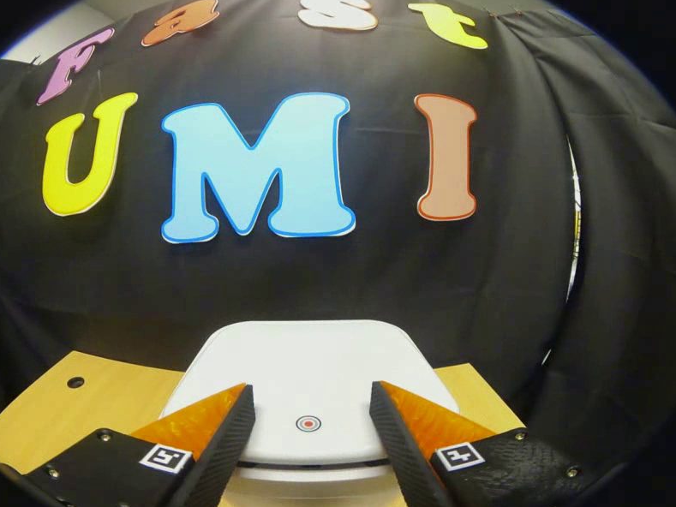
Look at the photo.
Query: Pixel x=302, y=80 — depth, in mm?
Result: 391 millimeters
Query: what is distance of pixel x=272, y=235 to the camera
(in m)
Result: 0.440 meters
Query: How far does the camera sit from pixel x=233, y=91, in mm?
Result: 377 millimeters
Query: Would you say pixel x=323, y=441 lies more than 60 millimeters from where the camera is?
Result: yes
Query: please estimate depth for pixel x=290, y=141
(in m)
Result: 0.399 meters
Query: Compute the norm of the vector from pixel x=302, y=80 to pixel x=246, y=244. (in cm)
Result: 35.3 centimeters
